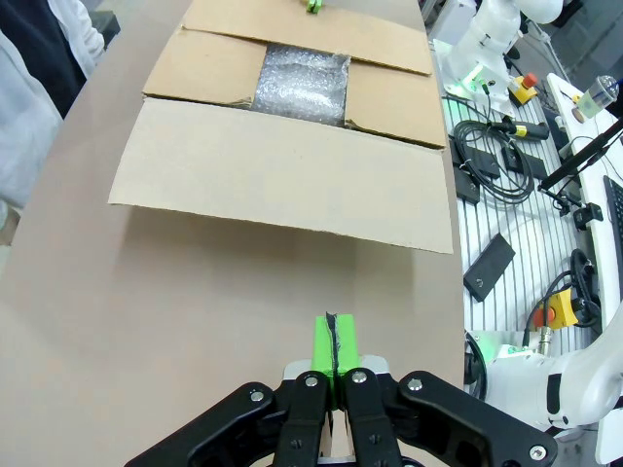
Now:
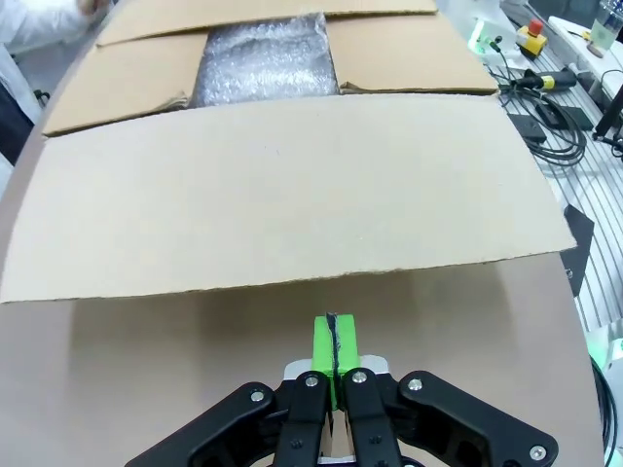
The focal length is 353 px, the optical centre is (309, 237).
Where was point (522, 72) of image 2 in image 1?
[502, 116]
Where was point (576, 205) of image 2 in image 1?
[505, 236]
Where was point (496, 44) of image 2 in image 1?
[488, 87]
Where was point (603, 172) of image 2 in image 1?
[541, 217]
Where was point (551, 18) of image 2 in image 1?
[550, 75]
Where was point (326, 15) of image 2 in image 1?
[352, 58]
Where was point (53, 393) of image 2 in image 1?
[100, 272]
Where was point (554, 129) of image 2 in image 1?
[510, 171]
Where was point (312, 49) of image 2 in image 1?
[335, 82]
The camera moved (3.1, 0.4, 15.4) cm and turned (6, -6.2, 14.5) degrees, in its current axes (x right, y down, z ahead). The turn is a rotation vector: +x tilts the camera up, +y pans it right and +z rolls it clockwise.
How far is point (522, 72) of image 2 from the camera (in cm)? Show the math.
Match in image 1: (502, 116)
Lens distortion: too large to triangulate
Depth by eye: about 64.1 cm
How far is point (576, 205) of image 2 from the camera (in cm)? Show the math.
Match in image 1: (505, 236)
Lens distortion: too large to triangulate
Depth by eye: about 47.7 cm
